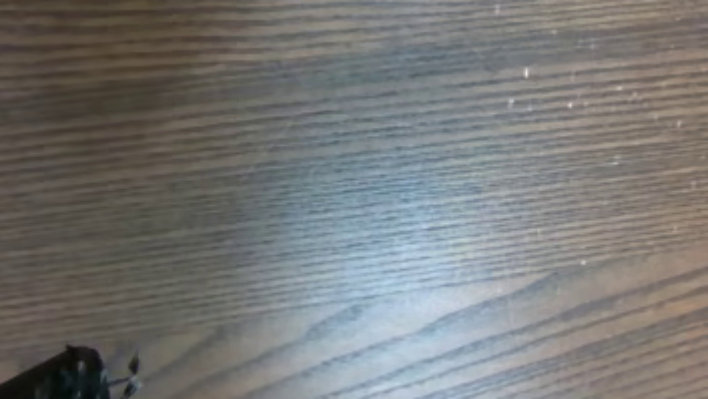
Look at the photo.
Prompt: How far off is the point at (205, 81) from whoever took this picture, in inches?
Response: The depth is 7.5 in.

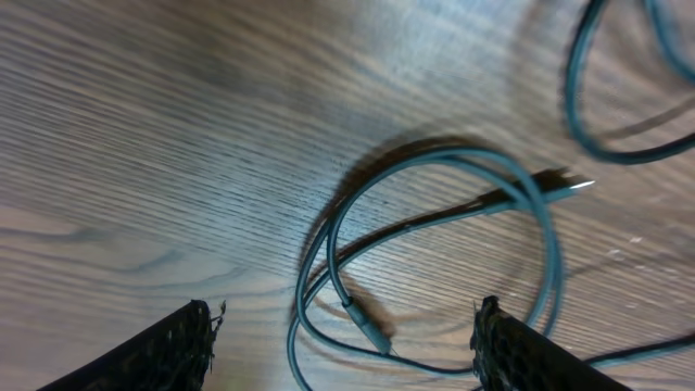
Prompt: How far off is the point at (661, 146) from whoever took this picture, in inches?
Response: The depth is 5.6 in.

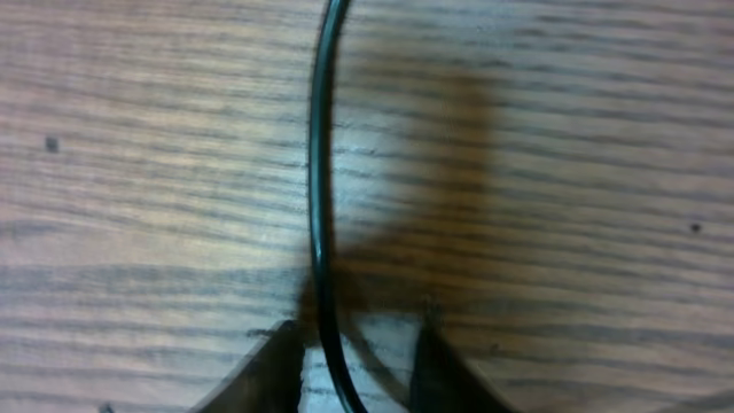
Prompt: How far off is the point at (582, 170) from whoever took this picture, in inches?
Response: The depth is 3.3 in.

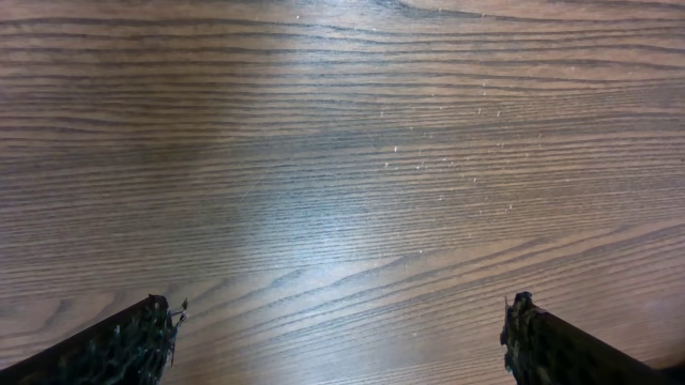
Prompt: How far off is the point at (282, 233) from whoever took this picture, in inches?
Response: The depth is 8.5 in.

